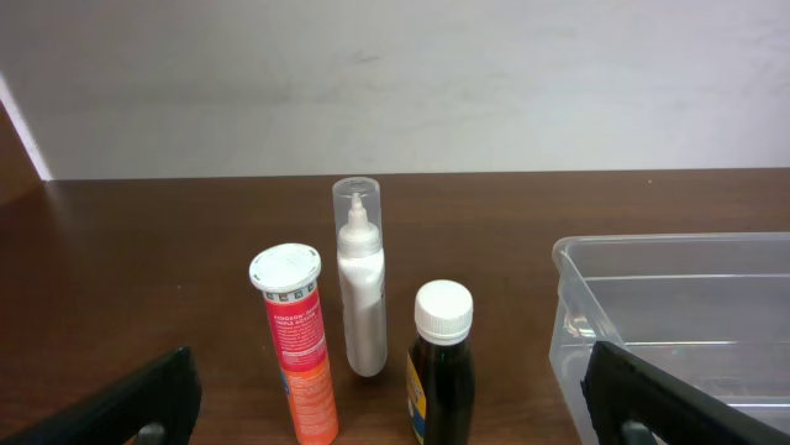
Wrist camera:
Relative to the jaws, the side-to-side position of the white cap near column 442, row 304 is 2.4 cm right.
Distance from the fingertips to the white bottle near column 361, row 251: 16.1 cm.
The distance from the camera to the white cap near column 442, row 304 comes out to 20.1 cm.
